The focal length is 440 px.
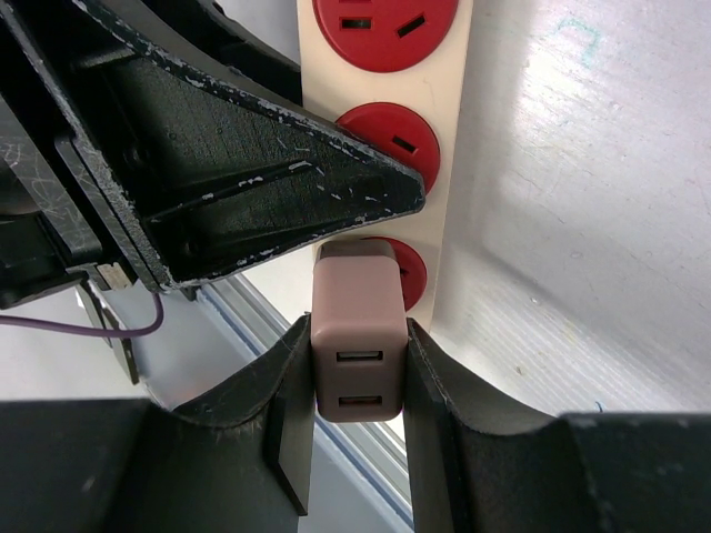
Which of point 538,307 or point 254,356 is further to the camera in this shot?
point 254,356

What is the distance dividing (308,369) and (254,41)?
0.12 metres

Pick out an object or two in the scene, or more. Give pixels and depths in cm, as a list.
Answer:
- pinkish plug (356, 322): 12.1 cm

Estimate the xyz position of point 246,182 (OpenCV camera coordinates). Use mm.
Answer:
(-33, -25, 122)

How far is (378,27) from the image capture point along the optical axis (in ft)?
0.37

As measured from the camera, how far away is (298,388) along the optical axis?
0.280 feet

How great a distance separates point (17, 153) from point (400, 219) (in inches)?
4.25

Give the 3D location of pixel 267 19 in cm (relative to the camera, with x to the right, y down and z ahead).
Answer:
(-4.4, -11.5, 19.5)

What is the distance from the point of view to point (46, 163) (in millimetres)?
110

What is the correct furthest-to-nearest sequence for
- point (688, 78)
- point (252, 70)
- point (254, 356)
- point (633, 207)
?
1. point (254, 356)
2. point (252, 70)
3. point (633, 207)
4. point (688, 78)

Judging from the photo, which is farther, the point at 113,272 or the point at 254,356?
the point at 254,356

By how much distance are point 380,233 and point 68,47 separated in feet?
0.32

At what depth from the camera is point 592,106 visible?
12.3 centimetres

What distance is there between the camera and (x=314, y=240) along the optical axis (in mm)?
135

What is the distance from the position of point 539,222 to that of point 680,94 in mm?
52

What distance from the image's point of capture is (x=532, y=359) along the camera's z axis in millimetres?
176

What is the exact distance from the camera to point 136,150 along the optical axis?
0.12m

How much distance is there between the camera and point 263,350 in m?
0.35
